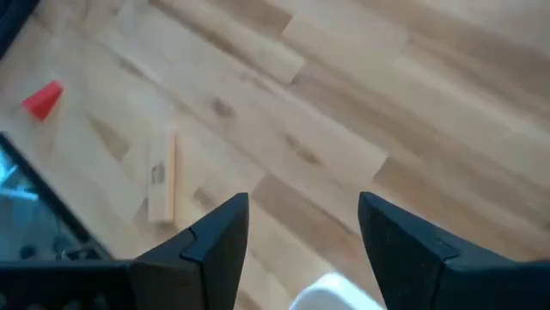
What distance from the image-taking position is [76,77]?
0.453 m

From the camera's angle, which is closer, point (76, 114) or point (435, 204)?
point (435, 204)

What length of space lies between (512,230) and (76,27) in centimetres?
67.1

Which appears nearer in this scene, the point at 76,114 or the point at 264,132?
the point at 264,132

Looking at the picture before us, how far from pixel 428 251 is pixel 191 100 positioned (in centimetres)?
36.8

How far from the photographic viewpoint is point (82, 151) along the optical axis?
42.3 centimetres

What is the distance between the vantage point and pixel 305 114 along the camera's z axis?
1.100ft

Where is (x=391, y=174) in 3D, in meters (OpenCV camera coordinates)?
(0.119, 0.020, 0.299)

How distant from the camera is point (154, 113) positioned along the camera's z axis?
1.303ft

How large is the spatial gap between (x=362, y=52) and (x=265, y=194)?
0.202m

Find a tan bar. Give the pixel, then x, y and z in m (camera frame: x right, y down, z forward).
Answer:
[161, 176], at (-0.152, 0.026, 0.360)

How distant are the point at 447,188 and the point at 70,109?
21.35 inches

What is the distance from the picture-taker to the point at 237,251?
87 mm

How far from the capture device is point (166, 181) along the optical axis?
35.8cm

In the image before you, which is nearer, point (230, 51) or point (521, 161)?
point (521, 161)

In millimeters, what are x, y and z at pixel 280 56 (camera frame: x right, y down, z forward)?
(1, -127, 356)

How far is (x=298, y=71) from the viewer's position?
0.346 meters

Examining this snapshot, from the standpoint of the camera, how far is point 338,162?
1.037 ft

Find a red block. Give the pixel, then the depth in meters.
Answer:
(43, 98), 0.444 meters
